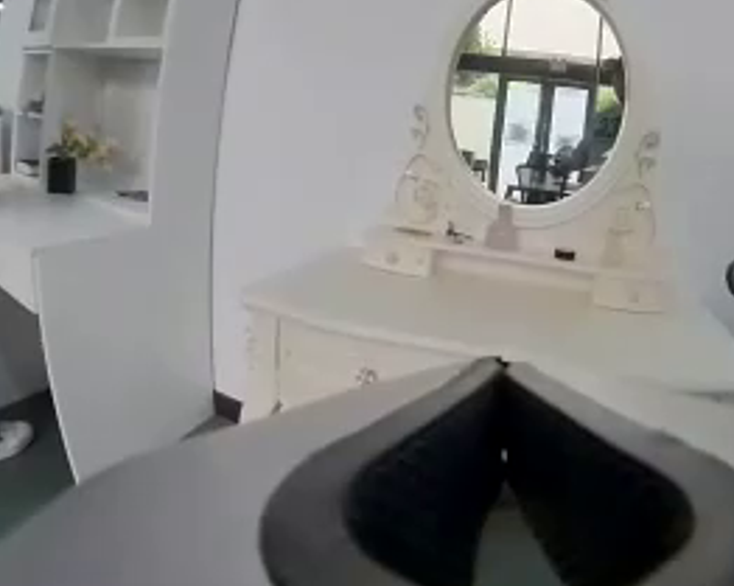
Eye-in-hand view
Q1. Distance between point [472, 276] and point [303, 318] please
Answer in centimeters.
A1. 43.8 centimeters

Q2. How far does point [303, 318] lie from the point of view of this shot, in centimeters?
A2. 82.5 centimeters

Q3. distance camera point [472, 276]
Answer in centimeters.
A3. 104.2 centimeters

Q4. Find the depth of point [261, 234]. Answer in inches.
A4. 53.6 inches

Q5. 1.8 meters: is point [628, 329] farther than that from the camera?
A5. no

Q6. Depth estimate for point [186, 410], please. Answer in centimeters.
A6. 160.4 centimeters

